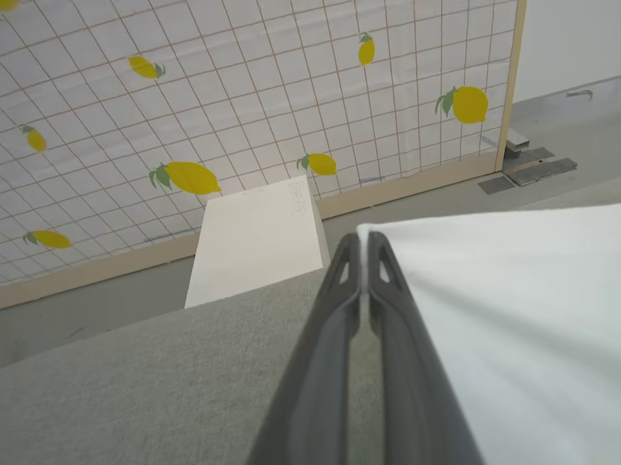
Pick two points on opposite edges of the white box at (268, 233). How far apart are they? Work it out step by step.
Physical size ≈ 23.1 cm
Opposite edges: (195, 256), (320, 217)
Size in the image = √((320 − 195)² + (256 − 217)²) = 131 px
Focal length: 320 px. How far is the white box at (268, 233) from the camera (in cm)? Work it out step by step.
Depth = focal length × physical size / size in the image = 320 × 23.1 / 131 = 56.4 cm
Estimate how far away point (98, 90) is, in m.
0.486
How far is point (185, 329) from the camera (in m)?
0.192
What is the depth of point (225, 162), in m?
0.616
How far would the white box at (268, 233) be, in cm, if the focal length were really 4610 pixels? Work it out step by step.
Depth = focal length × physical size / size in the image = 4610 × 23.1 / 131 = 812.9 cm
